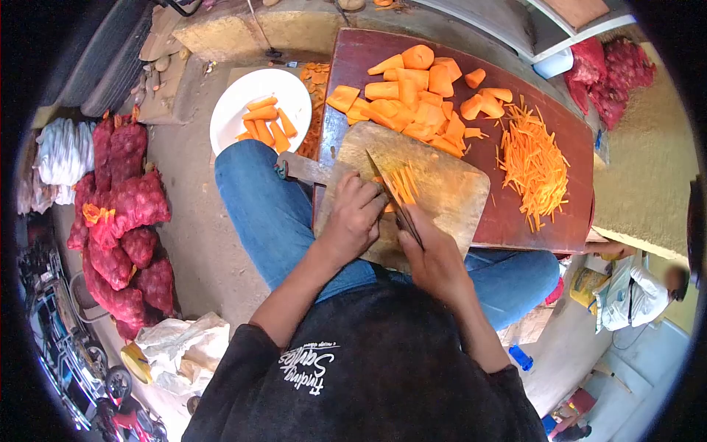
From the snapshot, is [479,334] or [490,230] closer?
[479,334]

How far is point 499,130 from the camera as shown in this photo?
1.297ft

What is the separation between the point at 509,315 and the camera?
405mm

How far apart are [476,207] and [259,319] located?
44.4 cm

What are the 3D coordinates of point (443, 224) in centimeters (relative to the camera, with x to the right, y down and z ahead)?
(15.3, -1.3, 40.3)

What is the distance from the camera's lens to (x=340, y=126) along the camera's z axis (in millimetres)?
381

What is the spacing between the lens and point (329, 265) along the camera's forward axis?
34.6cm

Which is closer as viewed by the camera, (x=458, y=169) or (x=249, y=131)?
(x=458, y=169)

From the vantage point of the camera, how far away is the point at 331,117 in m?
0.38

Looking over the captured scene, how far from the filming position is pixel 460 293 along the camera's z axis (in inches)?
11.27

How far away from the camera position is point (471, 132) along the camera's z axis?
39.3 cm

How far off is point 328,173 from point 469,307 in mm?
310

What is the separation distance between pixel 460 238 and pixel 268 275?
0.37m

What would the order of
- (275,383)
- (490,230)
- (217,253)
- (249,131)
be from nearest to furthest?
1. (275,383)
2. (490,230)
3. (249,131)
4. (217,253)

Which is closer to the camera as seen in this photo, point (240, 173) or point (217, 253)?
point (240, 173)

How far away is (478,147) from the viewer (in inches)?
15.96

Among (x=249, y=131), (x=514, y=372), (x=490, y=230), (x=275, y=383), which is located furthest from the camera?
(x=249, y=131)

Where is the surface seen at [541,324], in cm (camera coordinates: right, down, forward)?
(119.2, 61.4, 104.1)

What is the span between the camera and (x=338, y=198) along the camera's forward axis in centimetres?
33.9

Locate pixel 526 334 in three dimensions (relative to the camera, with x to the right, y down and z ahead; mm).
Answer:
(1050, 654, 1046)

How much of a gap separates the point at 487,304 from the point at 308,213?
42.5 cm

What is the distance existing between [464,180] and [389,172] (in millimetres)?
147

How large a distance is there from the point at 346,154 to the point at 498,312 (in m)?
0.46
